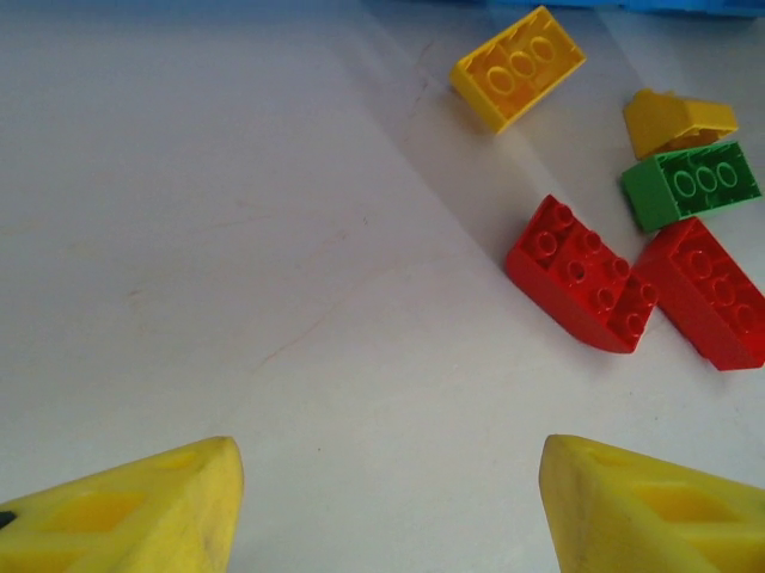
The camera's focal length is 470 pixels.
With the yellow lego at (516, 68) as the reference, is the green brick at (675, 185) to its left or right in the image?
Right
Direction in the image for moving the green brick at (675, 185) to the yellow lego at (516, 68)? Answer up or down.
Up
Estimate the width of the yellow lego at (516, 68): is it below 2 in? Yes or no?
Yes
